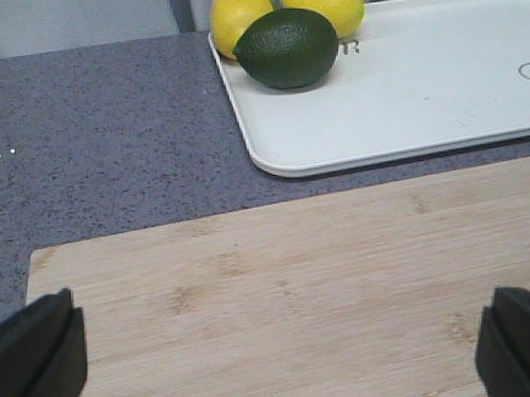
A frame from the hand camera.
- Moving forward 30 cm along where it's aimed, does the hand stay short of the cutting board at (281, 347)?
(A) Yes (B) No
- B
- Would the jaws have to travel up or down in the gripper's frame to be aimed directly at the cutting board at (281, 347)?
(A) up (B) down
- B
